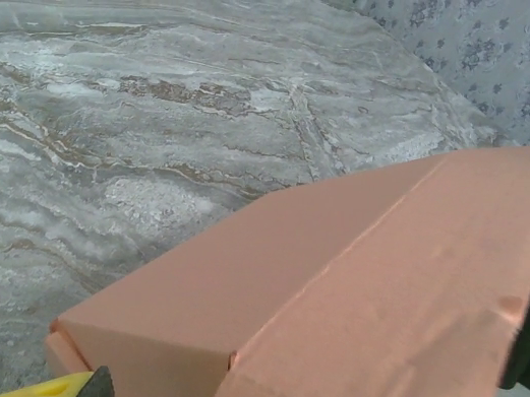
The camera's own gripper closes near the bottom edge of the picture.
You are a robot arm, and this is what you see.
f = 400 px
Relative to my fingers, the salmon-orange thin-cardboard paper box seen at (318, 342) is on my right.
